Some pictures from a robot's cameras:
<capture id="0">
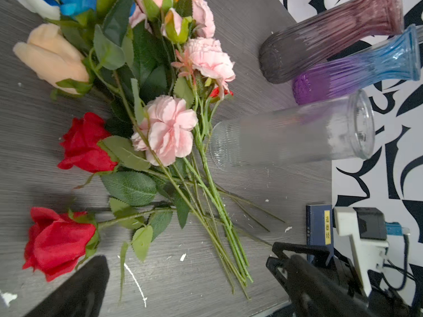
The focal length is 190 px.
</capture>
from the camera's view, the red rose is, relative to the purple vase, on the left.
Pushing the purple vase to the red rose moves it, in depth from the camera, closer
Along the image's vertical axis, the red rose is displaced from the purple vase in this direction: down.
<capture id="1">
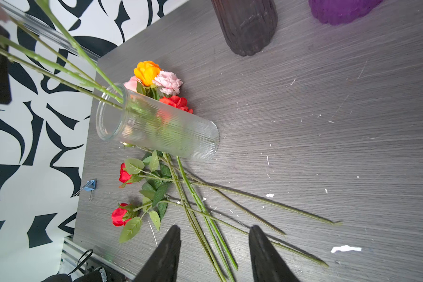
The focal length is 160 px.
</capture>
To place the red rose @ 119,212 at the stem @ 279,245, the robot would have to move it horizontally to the right in the image.
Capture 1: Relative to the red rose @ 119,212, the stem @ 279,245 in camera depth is closer.
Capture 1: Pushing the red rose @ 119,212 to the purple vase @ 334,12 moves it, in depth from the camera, closer
